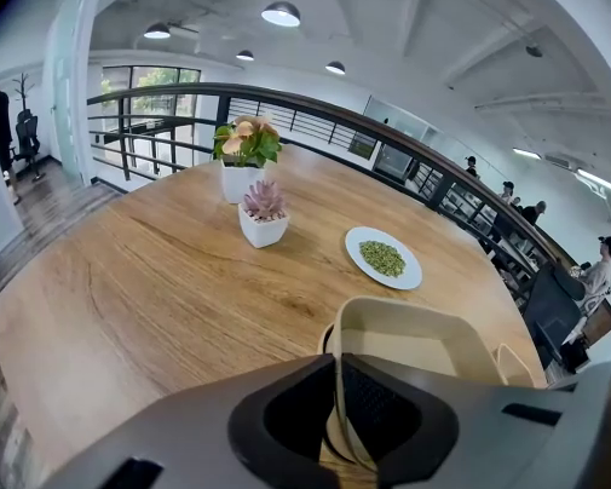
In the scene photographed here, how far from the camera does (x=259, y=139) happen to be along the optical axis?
26.7 cm

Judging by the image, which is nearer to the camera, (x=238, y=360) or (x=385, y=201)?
(x=238, y=360)

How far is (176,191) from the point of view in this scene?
31.0 cm

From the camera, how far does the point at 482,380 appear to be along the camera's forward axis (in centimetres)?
9.5

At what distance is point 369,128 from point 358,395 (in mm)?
956

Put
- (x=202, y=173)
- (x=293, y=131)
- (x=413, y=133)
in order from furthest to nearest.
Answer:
(x=293, y=131)
(x=413, y=133)
(x=202, y=173)

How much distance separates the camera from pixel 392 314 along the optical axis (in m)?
0.133

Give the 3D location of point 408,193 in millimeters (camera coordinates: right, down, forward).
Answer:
(527, -282, 848)

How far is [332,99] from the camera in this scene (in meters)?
5.013

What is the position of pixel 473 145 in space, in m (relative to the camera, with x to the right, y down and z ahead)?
(4.875, -3.184, 3.809)

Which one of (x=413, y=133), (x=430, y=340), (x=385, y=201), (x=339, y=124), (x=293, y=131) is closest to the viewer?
(x=430, y=340)

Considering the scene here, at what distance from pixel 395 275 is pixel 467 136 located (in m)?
6.695

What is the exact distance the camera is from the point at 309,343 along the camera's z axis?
16.6 centimetres

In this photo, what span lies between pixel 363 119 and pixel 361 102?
5.814 metres

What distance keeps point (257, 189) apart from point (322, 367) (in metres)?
0.201

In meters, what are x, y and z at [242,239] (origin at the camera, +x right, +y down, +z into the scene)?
(-0.089, -0.008, 0.257)

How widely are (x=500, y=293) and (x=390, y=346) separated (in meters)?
0.553

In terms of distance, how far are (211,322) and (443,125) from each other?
6806 millimetres

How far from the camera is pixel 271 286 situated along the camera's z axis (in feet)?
0.687

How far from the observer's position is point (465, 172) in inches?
26.51

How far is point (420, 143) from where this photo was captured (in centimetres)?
71.2

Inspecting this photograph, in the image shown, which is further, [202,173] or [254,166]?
[202,173]

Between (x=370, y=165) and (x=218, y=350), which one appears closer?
(x=218, y=350)
